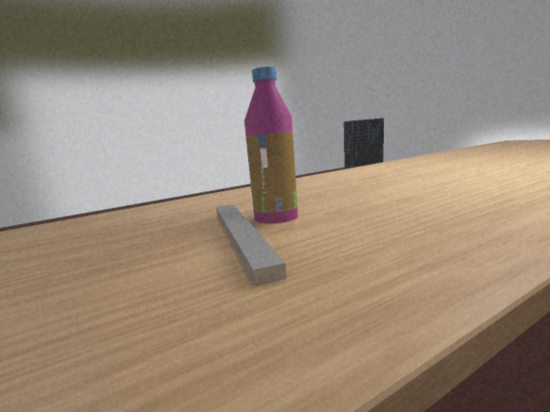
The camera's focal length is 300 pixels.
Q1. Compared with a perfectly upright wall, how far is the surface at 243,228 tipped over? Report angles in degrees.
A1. approximately 90 degrees

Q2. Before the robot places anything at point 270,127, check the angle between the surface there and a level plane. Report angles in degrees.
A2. approximately 90 degrees

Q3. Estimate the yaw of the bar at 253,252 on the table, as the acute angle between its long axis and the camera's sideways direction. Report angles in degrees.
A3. approximately 72 degrees

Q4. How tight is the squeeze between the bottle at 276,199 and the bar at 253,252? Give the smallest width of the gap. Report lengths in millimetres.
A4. approximately 18 mm

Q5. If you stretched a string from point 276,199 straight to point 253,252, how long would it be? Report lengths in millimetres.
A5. approximately 131 mm

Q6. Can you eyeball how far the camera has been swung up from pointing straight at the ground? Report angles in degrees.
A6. approximately 76 degrees

